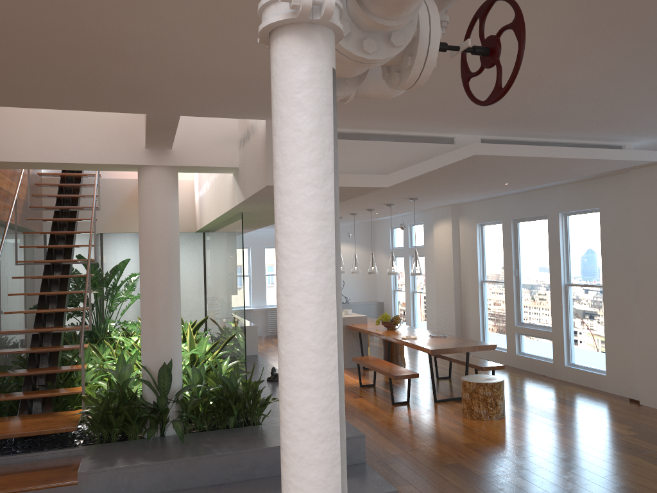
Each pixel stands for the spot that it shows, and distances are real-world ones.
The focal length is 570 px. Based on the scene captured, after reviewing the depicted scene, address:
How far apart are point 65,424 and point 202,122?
2.65 m

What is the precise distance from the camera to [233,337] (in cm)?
631

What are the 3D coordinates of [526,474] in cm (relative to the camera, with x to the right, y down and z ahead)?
(158, 182, 455)

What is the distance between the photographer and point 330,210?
2.90 feet

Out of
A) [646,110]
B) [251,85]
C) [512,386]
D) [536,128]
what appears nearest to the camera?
[251,85]

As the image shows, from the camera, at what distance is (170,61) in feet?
8.77

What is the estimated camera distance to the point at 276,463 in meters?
4.27

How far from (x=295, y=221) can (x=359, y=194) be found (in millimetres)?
3662

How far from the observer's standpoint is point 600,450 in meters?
5.05

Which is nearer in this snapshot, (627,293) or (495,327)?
(627,293)

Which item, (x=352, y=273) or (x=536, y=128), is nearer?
(x=536, y=128)

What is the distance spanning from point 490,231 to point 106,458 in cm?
733

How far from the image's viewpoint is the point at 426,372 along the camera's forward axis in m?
8.74

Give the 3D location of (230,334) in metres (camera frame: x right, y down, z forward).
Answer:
(-1.12, 1.01, 6.53)

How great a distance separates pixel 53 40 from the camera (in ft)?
7.83

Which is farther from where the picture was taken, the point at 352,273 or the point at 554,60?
the point at 352,273

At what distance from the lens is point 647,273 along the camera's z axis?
21.1ft

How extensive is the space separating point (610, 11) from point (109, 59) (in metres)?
2.16

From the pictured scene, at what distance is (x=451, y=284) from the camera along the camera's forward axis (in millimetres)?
10508

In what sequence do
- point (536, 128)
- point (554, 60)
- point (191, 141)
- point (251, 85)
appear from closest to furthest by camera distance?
point (554, 60)
point (251, 85)
point (536, 128)
point (191, 141)

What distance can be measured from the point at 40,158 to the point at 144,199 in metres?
0.82

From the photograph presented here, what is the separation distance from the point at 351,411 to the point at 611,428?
2.71m

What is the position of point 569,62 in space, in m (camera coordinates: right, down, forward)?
(1.21, -0.92, 2.85)
